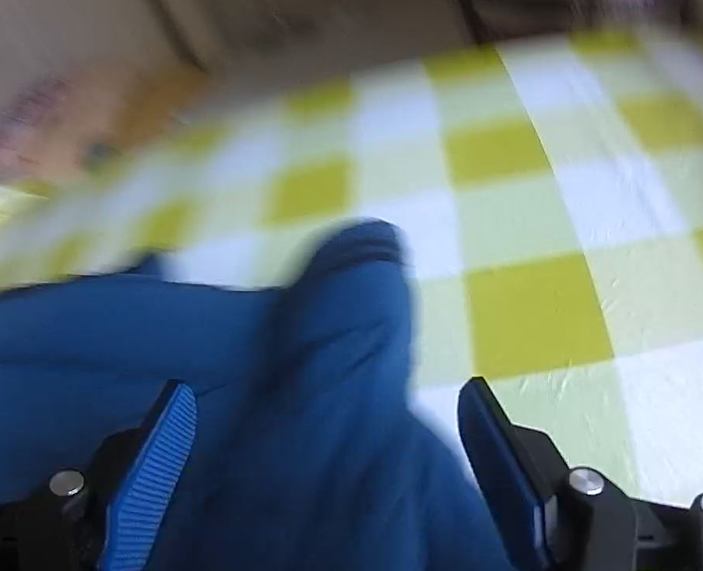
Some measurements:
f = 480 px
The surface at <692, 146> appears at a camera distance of 0.182 meters.
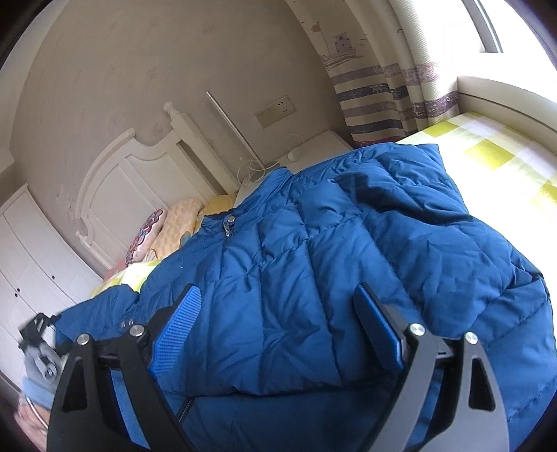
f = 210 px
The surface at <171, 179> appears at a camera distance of 1.006 meters.
